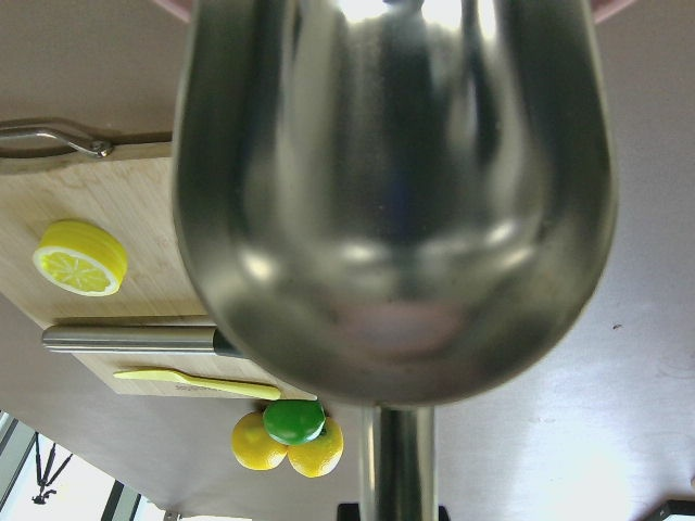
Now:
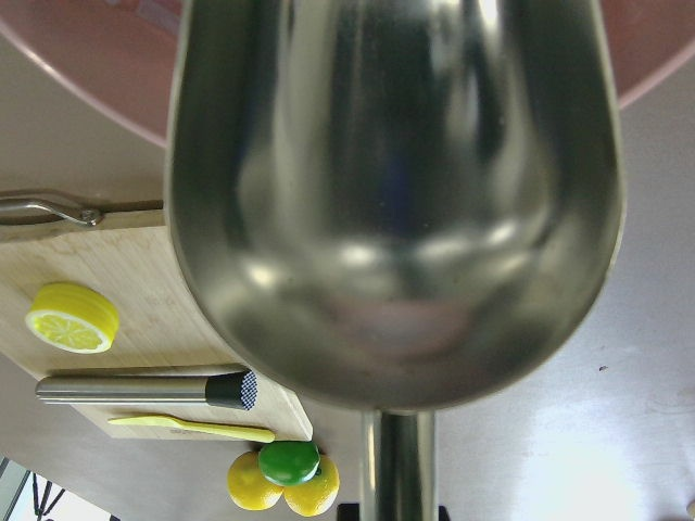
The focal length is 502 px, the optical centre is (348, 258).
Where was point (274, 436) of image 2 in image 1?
[280, 394]
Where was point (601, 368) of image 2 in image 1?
[615, 326]
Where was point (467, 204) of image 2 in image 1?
moved
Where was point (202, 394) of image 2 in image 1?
[210, 343]
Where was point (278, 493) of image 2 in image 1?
[282, 453]
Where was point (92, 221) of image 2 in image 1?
[103, 153]
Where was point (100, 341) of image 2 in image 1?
[108, 282]
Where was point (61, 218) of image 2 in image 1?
[71, 150]
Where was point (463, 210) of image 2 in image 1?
moved
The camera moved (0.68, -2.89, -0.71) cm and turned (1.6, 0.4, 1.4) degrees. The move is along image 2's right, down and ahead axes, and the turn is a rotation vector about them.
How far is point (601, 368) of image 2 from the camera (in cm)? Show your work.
Match in image 1: (615, 326)
Lens distortion: small
With the camera's turn undone = (615, 326) rotated by (-1.6, -0.4, -1.4) degrees = (613, 334)
Disparity in y = 334 − 368 = -34 px
Pixels from centre = 334 − 258 = 76 px
Depth = (focal length × move down − pixels from centre × move ahead) / disparity = (502 × (-2.89) − 76 × (-0.71)) / (-34) = (-1450.78 − (-53.96)) / (-34) = -1396.82 / (-34) = 41.1 cm
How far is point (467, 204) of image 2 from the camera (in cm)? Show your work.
Match in image 1: it moved, so can't triangulate
Estimated depth ≈ 11.7 cm
